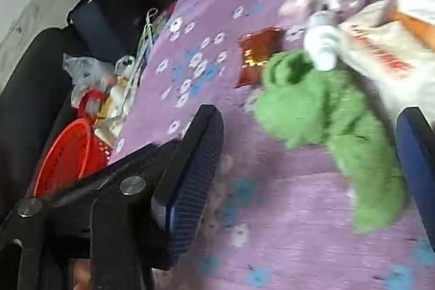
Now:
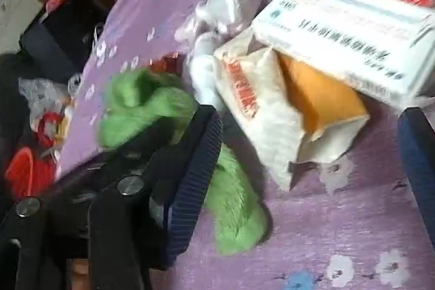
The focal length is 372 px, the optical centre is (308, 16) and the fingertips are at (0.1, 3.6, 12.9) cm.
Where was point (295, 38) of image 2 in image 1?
out of view
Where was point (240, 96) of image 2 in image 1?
[383, 61]
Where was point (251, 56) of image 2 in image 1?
[380, 29]
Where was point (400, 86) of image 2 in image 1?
out of view
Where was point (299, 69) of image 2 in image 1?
out of view
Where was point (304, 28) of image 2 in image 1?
out of view
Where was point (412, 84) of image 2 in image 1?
out of view
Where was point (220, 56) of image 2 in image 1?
[347, 28]
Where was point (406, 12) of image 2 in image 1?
out of view
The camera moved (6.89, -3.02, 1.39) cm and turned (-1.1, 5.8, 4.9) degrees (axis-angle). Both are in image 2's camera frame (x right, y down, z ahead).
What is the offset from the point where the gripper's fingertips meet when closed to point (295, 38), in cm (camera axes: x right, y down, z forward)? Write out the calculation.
Same point in image 1: out of view, so can't triangulate
Depth: about 21.1 cm
Right of the camera = (x - centre x) * depth / focal length = (295 - 308) * 21.1 / 372 = -0.7 cm
Down from the camera = (y - centre y) * depth / focal length = (38 - 16) * 21.1 / 372 = 1.2 cm
From the fingertips = (right, down, depth) - fingertips = (-0.7, 1.2, 21.1) - (0.1, 3.6, 12.9) = (-0.8, -2.4, 8.2) cm
Would closing now pinch that exact spot? no
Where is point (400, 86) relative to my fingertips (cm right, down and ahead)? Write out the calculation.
Same point in image 1: out of view, so can't triangulate
Depth: about 17.3 cm
Right of the camera: about 4.4 cm
Down from the camera: about 3.4 cm
From the fingertips = (right, down, depth) - fingertips = (4.4, 3.4, 17.3) - (0.1, 3.6, 12.9) = (4.3, -0.2, 4.4) cm
Would closing now pinch that exact spot? no
